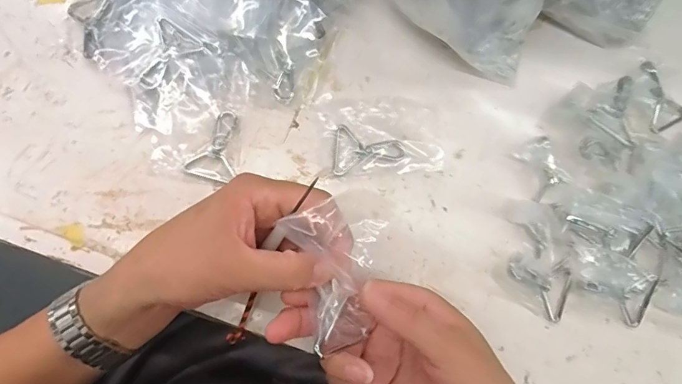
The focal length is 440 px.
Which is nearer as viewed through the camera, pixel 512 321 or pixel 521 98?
pixel 512 321

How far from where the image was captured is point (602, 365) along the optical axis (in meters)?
0.360

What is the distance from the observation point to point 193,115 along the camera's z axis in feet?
1.291

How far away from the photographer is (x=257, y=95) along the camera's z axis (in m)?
0.402

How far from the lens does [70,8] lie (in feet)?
1.374

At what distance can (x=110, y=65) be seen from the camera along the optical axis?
15.74 inches

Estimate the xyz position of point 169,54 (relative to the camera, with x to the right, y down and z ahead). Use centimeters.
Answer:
(-14.9, -12.0, 38.8)

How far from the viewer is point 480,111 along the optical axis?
1.372 feet

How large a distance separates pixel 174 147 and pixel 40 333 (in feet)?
0.561

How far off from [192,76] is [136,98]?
5.4 cm

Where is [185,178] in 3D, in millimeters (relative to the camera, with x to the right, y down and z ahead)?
(-136, -12, 388)

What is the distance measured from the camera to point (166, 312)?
303 millimetres

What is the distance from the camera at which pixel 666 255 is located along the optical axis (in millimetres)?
377

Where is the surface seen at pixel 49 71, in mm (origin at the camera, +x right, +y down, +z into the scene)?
(-269, -111, 410)

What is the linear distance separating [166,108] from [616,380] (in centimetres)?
43.8

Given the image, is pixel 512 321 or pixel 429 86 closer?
pixel 512 321

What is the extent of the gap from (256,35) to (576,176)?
1.009 ft

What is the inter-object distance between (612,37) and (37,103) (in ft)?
1.764

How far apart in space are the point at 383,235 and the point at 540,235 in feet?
0.437

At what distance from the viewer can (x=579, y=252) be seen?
361 mm
